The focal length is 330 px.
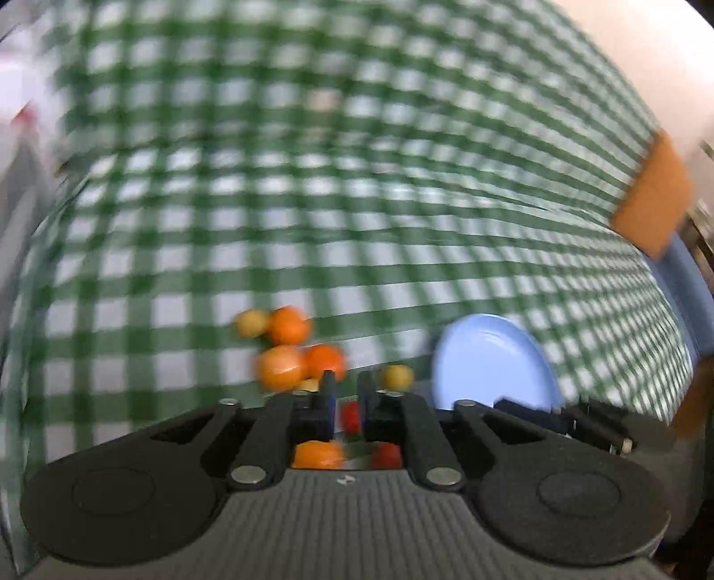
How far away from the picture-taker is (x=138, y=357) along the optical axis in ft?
0.79

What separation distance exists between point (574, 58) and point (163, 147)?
0.78m

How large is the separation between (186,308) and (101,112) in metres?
0.32

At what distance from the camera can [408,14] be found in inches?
13.42

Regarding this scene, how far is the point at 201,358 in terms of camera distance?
265 millimetres

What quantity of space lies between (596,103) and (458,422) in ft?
2.77

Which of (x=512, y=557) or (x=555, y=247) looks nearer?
(x=512, y=557)

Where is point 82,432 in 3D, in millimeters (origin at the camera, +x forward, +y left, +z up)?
(184, 211, -107)

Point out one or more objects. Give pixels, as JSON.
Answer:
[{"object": "tomato", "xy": [351, 415]}]

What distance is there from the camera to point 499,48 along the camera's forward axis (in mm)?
405

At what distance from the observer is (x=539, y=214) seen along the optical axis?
633 mm

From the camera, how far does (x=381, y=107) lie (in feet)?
1.49

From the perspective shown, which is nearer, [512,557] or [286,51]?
[512,557]

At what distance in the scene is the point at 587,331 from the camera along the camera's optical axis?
481 millimetres

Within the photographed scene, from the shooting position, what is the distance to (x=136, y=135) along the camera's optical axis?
363 millimetres

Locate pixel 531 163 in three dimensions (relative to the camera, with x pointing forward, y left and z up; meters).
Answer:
(0.595, -0.394, 0.290)

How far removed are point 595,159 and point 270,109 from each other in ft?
2.55

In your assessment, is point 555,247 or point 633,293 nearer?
point 555,247
